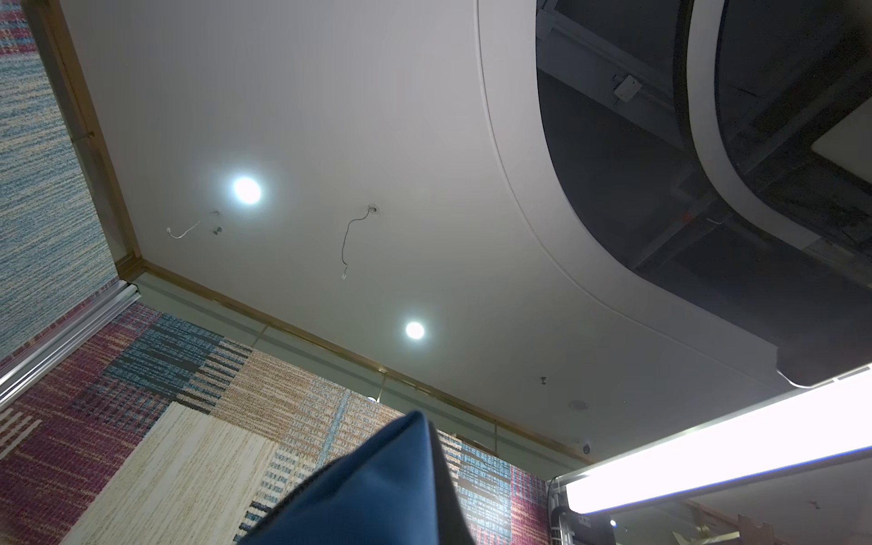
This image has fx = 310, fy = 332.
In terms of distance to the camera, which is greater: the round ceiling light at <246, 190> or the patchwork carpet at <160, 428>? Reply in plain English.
Of the round ceiling light at <246, 190> and the patchwork carpet at <160, 428>, the more distant from the viewpoint is the round ceiling light.
